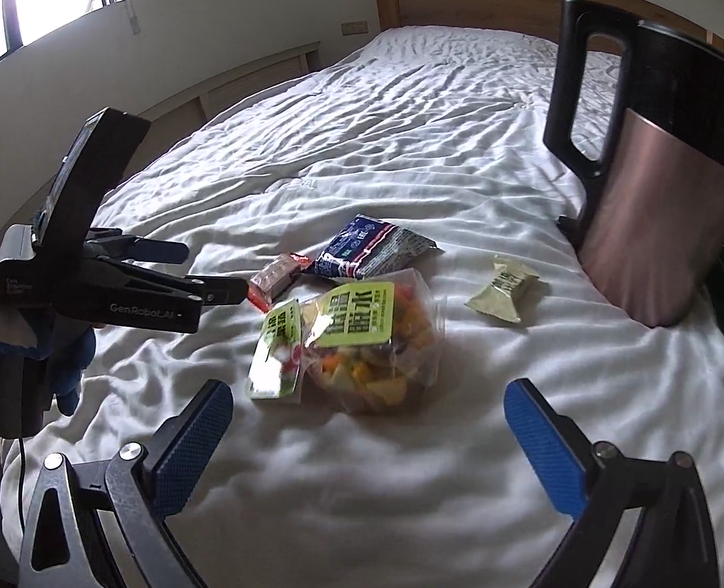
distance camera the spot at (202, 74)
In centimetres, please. 105.8
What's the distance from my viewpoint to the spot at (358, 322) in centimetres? 16.6
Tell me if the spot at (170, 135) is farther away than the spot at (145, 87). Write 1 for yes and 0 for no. 1
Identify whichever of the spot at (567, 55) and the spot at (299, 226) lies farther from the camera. spot at (299, 226)
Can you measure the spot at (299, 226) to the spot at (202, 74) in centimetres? 133.9
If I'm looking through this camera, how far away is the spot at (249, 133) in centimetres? 55.6
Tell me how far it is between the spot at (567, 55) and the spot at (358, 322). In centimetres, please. 25.3
